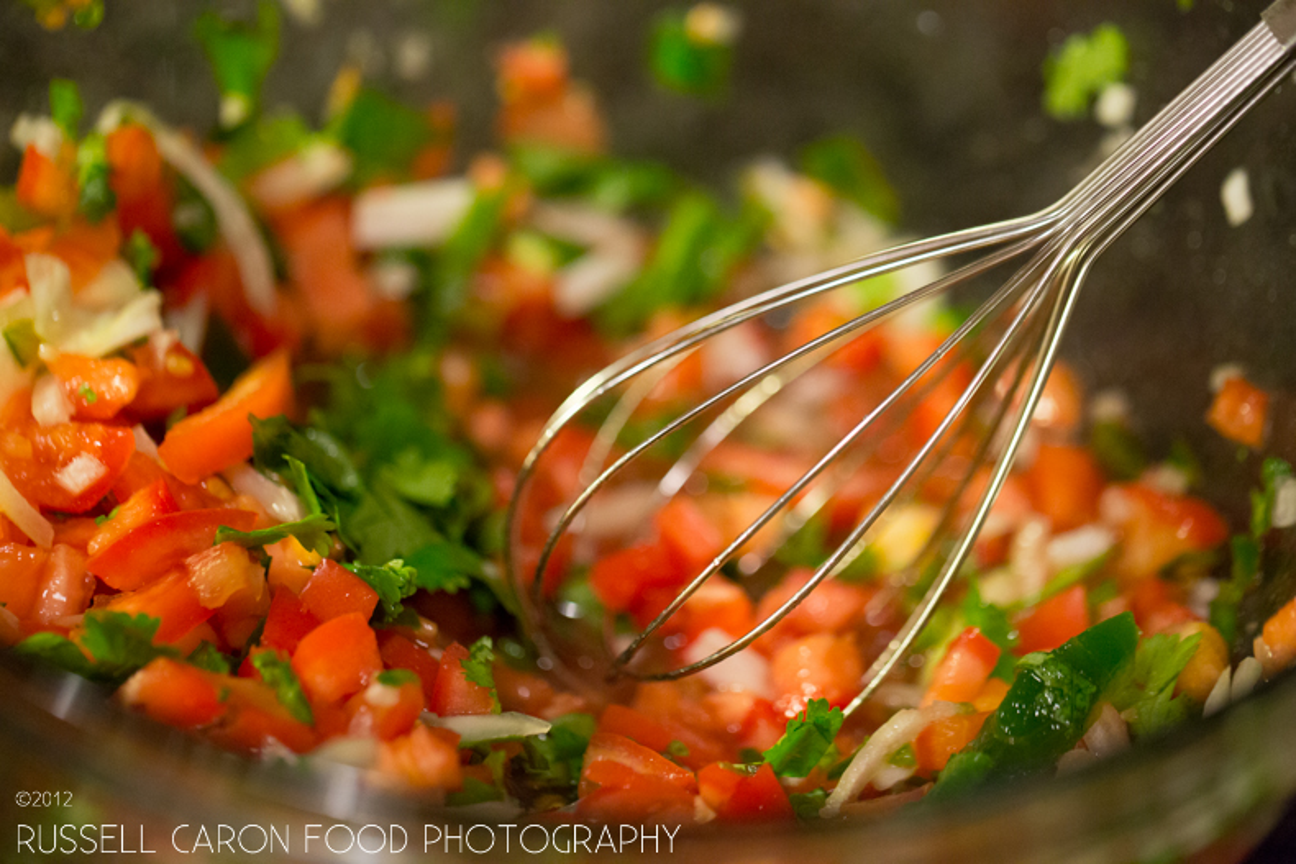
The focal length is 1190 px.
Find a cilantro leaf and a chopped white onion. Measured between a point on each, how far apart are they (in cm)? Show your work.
Cilantro leaf: pixel (100, 646), depth ~ 15.2 cm
Chopped white onion: pixel (883, 751), depth ~ 17.2 cm
Gap in the image plane ~ 10.6 cm
Depth gap = 17.2 - 15.2 = 2.0 cm
Distance = sqrt(gap in the image plane**2 + depth gap**2) = sqrt(10.6**2 + 2.0**2) = 10.8 cm
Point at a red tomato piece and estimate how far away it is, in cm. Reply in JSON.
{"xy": [163, 545], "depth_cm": 16.9}
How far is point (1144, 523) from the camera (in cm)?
21.9
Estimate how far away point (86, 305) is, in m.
0.194
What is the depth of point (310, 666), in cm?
16.2
